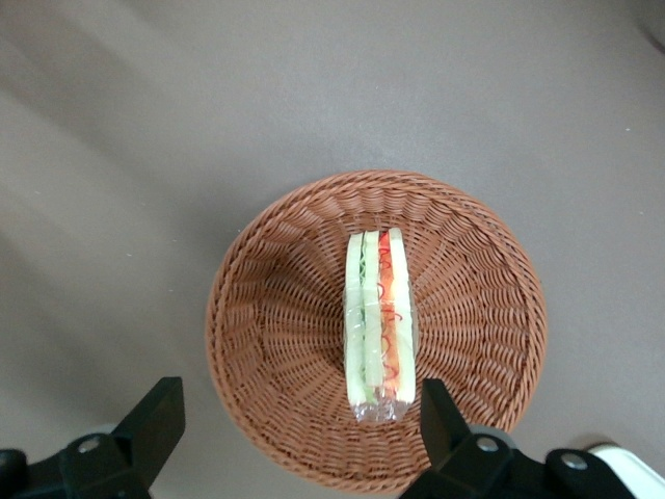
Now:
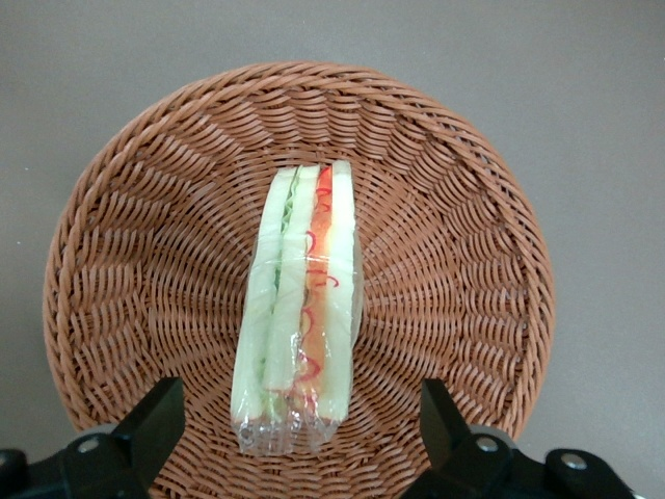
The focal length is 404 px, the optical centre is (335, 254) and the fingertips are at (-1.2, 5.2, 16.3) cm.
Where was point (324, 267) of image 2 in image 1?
[392, 308]
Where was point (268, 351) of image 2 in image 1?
[366, 364]
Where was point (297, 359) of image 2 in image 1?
[383, 367]
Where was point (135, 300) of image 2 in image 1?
[254, 327]
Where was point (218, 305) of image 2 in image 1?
[312, 327]
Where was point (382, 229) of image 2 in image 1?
[424, 269]
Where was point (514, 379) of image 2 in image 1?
[521, 370]
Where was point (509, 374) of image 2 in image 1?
[518, 367]
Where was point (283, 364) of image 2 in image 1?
[377, 371]
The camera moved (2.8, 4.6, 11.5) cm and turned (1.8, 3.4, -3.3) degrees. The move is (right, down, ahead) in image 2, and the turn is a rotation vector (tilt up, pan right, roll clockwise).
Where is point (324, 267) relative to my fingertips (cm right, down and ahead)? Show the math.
Same point in image 1: (392, 308)
Lens distortion: small
Without the rotation = (392, 308) rotated by (-1.8, -3.4, 3.3) degrees = (364, 323)
Parallax in y = 323 - 267 = 56 px
Pixels from centre = 323 - 254 = 69 px
Depth = (focal length * move down - pixels from centre * move ahead) / parallax = (404 * 4.6 - 69 * 11.5) / 56 = (1858.4 - 793.5) / 56 = 1064.9 / 56 = 19.0 cm
Right of the camera = (x - centre x) * depth / focal length = (324 - 335) * 19.0 / 404 = -0.5 cm
Down from the camera = (y - centre y) * depth / focal length = (267 - 254) * 19.0 / 404 = 0.6 cm
From the fingertips = (right, down, depth) - fingertips = (-0.5, 0.6, 19.0) - (-1.2, 5.2, 16.3) = (0.7, -4.6, 2.7) cm
If I closed now, would that point be between the fingertips? no
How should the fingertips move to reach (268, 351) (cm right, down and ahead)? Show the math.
Same point in image 1: (366, 364)
Lens distortion: small
Without the rotation = (366, 364) rotated by (-1.8, -3.4, 3.3) degrees = (335, 378)
Parallax in x = 335 - 268 = 67 px
Pixels from centre = 335 - 335 = 0 px
Depth = (focal length * move right - pixels from centre * move ahead) / parallax = (404 * 2.8 - 0 * 11.5) / 67 = (1131.2 - 0) / 67 = 1131.2 / 67 = 16.9 cm
Right of the camera = (x - centre x) * depth / focal length = (268 - 335) * 16.9 / 404 = -2.8 cm
Down from the camera = (y - centre y) * depth / focal length = (351 - 254) * 16.9 / 404 = 4.1 cm
From the fingertips = (right, down, depth) - fingertips = (-2.8, 4.1, 16.9) - (-1.2, 5.2, 16.3) = (-1.6, -1.1, 0.6) cm
If I closed now, would that point be between the fingertips? maybe
